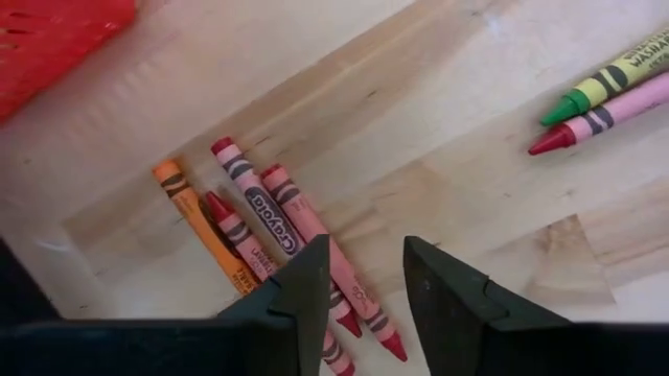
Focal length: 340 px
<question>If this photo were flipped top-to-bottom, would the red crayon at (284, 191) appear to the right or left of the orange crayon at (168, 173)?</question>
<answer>right</answer>
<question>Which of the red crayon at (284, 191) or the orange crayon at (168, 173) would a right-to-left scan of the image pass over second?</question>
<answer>the orange crayon</answer>
